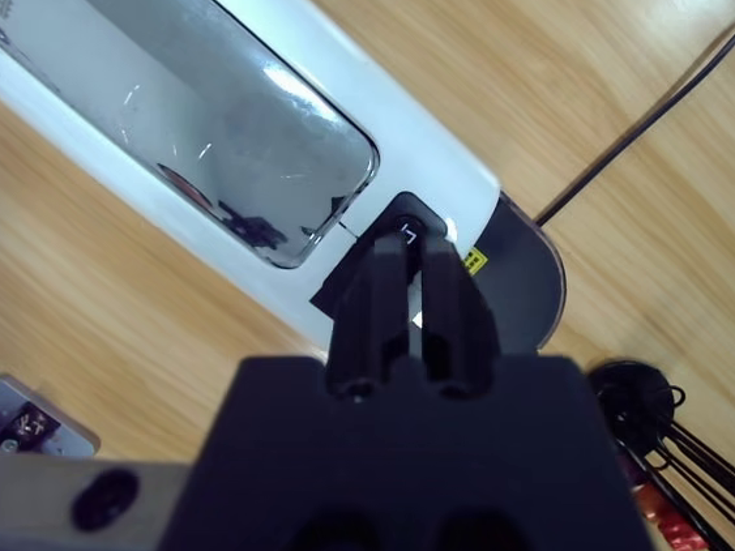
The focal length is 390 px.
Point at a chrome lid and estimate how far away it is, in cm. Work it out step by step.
Location: (227, 150)
Edges: (108, 137), (218, 4)
Span in the image = √((218 - 108)² + (137 - 4)²) = 173 px
True span ≈ 5.1 cm
Distance from the camera = focal length · true span / span in the image = 390 · 5.1 / 173 = 11.5 cm
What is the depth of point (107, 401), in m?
0.349
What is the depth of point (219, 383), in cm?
35.3
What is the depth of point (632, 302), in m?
0.368
